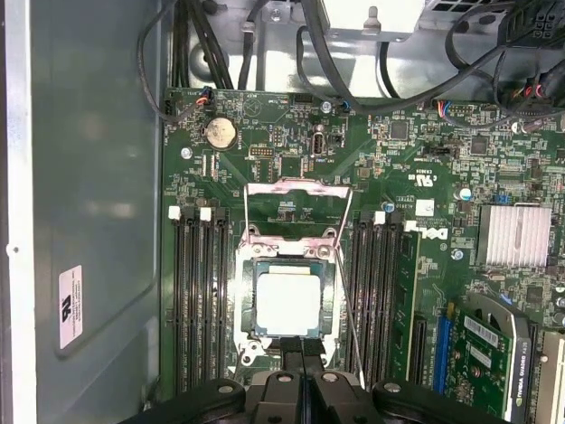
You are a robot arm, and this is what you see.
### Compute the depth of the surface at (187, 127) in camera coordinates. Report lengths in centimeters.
25.0 centimetres

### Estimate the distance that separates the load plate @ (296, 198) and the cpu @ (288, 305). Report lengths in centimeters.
7.6 centimetres

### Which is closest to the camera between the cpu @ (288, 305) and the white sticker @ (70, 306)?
the white sticker

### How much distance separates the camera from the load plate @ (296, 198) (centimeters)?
25.6 centimetres

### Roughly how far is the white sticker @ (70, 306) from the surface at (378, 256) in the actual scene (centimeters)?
19.3 centimetres

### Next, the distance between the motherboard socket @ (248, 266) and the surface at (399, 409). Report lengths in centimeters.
17.0 centimetres

